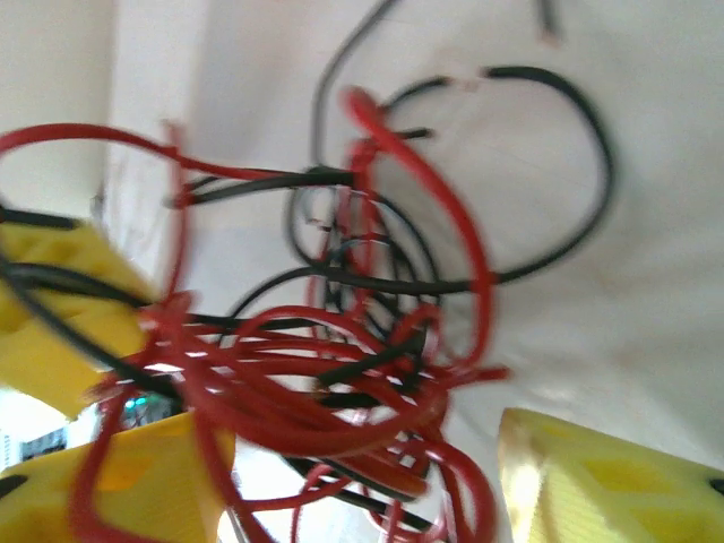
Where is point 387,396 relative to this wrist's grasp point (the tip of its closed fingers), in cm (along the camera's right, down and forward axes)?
(0.5, -0.3, 1.3)

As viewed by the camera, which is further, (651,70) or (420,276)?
(420,276)

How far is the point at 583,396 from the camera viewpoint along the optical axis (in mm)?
114

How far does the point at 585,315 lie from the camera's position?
113 mm

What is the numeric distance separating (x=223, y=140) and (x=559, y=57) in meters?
0.218

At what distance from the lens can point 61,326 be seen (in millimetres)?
106

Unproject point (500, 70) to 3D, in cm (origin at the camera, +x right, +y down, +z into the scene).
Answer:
(4.0, -5.8, 12.7)

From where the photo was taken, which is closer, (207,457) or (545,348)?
(207,457)

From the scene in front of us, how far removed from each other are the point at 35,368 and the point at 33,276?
24mm

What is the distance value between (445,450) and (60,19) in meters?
0.638

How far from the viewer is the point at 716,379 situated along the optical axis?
0.303ft

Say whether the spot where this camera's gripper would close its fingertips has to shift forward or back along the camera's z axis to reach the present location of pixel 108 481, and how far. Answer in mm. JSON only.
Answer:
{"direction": "back", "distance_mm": 25}

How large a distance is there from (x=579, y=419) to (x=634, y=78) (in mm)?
84

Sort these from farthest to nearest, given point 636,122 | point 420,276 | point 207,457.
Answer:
point 420,276 → point 636,122 → point 207,457

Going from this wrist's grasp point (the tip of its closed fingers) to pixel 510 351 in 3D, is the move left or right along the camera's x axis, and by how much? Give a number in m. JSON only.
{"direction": "right", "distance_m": 0.043}

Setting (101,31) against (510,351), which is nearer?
(510,351)

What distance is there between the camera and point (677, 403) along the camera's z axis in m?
0.098

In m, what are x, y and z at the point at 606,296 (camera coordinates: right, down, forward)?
(0.061, 0.006, 0.109)

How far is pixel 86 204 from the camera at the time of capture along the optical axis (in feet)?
2.058

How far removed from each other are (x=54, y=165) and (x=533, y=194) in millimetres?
653

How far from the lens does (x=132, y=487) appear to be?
0.206ft

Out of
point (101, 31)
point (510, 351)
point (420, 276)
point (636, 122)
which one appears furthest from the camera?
point (101, 31)

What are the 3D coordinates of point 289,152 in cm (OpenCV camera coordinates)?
(-3.5, -5.9, 22.0)

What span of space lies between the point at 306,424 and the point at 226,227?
217mm

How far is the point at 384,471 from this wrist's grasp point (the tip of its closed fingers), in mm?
12

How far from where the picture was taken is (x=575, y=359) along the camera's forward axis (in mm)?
115

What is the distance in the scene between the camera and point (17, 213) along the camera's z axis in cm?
14.0
